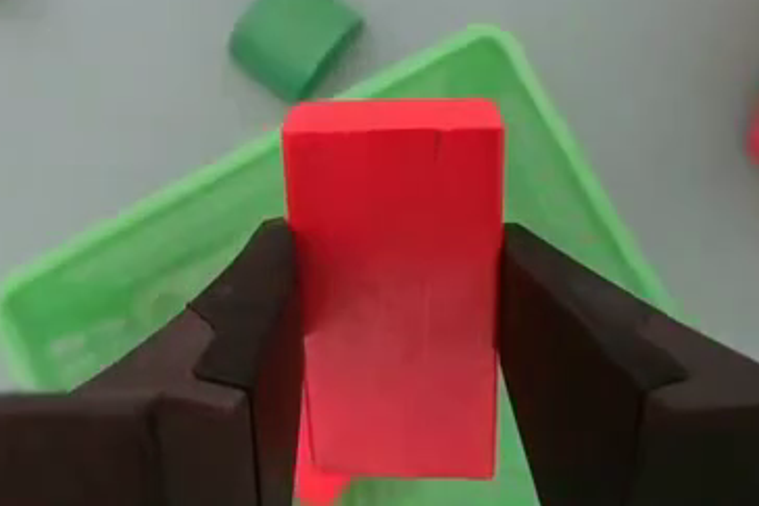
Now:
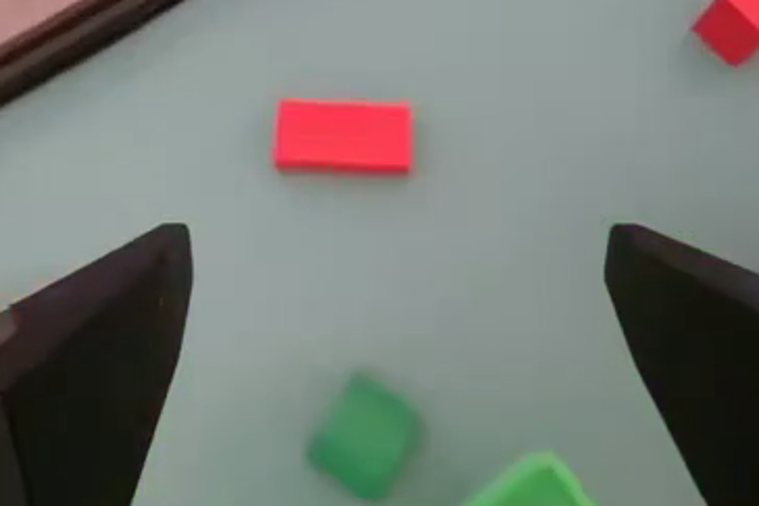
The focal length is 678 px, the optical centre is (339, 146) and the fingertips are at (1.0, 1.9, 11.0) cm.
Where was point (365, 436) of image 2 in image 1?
[295, 29]
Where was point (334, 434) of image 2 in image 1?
[256, 23]
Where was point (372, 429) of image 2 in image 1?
[300, 23]
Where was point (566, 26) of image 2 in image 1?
out of view
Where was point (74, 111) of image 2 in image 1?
out of view
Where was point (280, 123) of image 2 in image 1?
out of view
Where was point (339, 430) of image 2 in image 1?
[262, 20]
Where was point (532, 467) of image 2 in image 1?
[471, 37]
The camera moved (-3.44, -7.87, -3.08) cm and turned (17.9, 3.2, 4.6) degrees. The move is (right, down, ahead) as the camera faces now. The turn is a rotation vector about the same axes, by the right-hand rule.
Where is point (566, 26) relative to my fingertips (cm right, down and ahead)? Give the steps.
In image 1: out of view, so can't triangulate
Estimated depth ≈ 34.0 cm
Right of the camera = (x - centre x) · depth / focal length = (566 - 339) · 34.0 / 678 = 11.4 cm
Down from the camera = (y - centre y) · depth / focal length = (26 - 146) · 34.0 / 678 = -6.0 cm
From the fingertips = (right, down, depth) - fingertips = (11.4, -6.0, 34.0) - (1.0, 1.9, 11.0) = (10.4, -7.9, 23.0) cm
Between the fingers? no
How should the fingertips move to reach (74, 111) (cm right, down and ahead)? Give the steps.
In image 1: out of view, so can't triangulate
Estimated depth ≈ 32.0 cm
Right of the camera = (x - centre x) · depth / focal length = (74 - 339) · 32.0 / 678 = -12.5 cm
Down from the camera = (y - centre y) · depth / focal length = (111 - 146) · 32.0 / 678 = -1.7 cm
From the fingertips = (right, down, depth) - fingertips = (-12.5, -1.7, 32.0) - (1.0, 1.9, 11.0) = (-13.5, -3.6, 21.0) cm
Between the fingers? no
